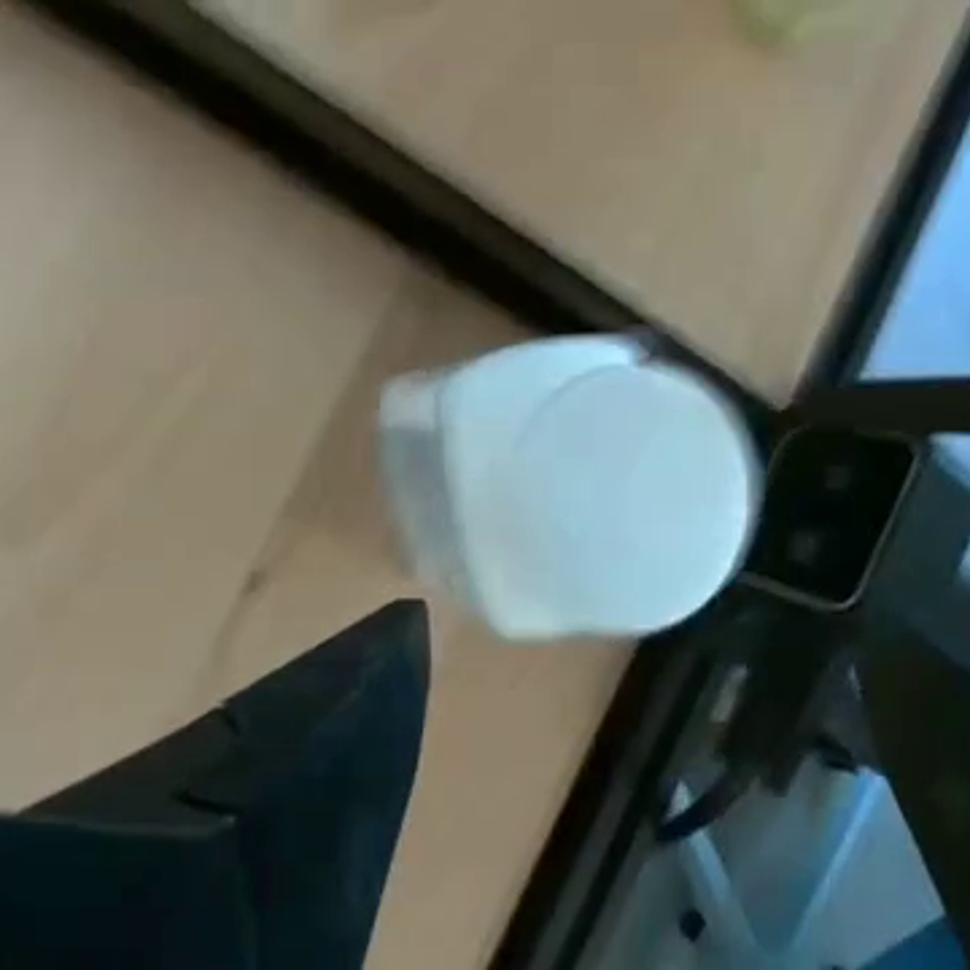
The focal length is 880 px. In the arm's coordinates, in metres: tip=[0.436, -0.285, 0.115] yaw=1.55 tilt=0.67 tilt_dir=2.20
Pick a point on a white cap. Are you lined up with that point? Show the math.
White cap: at (580, 486)
Going straight down, the gripper lands at: (515, 621)
Error right in the picture ≈ 0.006 m
Error up in the picture ≈ 0.021 m
Picture right, in the arm's axes = (cos(yaw), sin(yaw)) = (cos(1.55), sin(1.55)) = (0.021, 1.000)
Picture up, in the arm's axes = (-sin(yaw), cos(yaw)) = (-1.000, 0.021)
Move = error right × picture right + error up × picture up = 0.006 × (0.021, 1.000) + 0.021 × (-1.000, 0.021) = (-0.021, 0.006) m
New position = tip + move = (0.436, -0.285) + (-0.021, 0.006) = (0.415, -0.279) m
Length of the move = √((-0.021)² + 0.006²) = 0.022 m
Lined up (within 0.02 m)? 0.022 ≥ 0.02, so no
